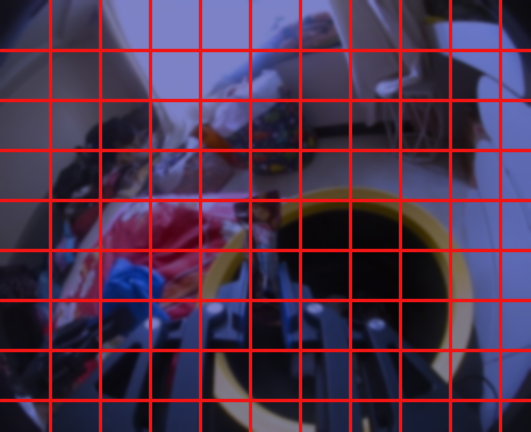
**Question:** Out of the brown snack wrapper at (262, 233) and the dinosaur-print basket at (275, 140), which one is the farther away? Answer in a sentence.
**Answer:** The dinosaur-print basket is further.

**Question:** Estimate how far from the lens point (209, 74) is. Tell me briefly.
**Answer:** Roughly 1.50 m from the viewpoint.

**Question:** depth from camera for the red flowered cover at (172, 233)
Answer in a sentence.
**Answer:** I'd estimate 0.38 m.

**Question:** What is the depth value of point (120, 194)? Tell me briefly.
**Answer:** About 1.40 m from the camera.

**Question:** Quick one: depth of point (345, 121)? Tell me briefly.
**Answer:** Estimated at 1.19 m.

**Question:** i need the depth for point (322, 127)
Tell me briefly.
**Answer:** 1.31 m.

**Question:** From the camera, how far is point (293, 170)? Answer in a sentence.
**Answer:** Its depth is about 1.25 m.

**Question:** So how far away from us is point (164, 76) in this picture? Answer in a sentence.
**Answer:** It's 1.27 m away.

